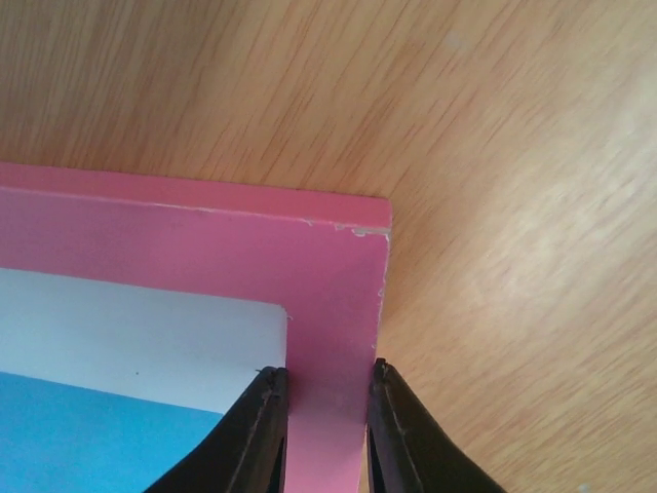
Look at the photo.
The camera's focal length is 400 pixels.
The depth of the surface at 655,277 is 8.8 cm.
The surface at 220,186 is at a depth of 9.0 cm.
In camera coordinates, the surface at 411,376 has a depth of 10.9 cm.
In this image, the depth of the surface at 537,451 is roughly 11.3 cm.
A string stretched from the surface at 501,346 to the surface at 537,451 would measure 4.0 cm.
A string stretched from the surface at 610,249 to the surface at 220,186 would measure 8.7 cm.
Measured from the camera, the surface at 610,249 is 8.6 cm away.
